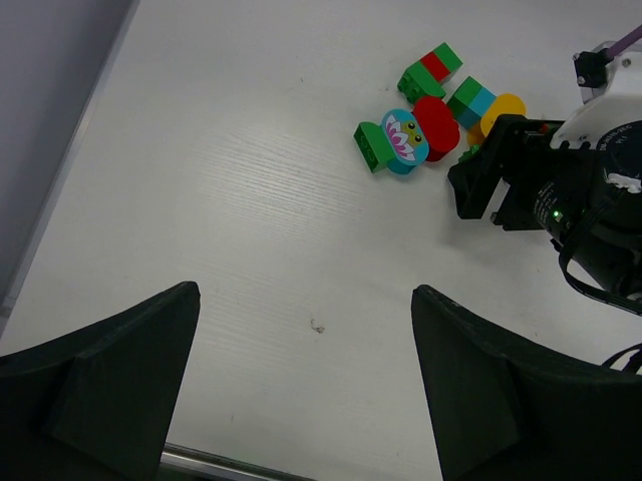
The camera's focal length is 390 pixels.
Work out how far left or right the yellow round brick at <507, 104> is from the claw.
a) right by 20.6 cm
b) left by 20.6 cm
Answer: a
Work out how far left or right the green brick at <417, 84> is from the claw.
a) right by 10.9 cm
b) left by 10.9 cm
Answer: a
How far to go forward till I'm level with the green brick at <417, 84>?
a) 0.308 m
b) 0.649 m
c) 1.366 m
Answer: a
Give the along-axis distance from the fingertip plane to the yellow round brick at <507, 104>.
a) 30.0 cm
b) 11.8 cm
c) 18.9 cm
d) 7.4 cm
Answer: a
